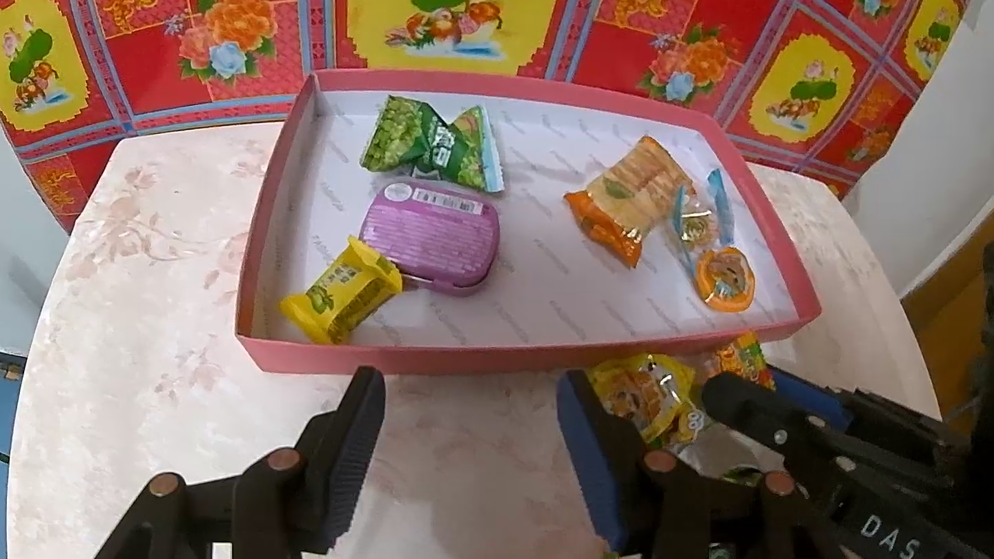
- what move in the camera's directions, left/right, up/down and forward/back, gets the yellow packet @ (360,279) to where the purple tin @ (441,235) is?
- Right: 3 centimeters, up: 2 centimeters and forward: 2 centimeters
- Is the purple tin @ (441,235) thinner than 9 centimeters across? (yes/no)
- Yes
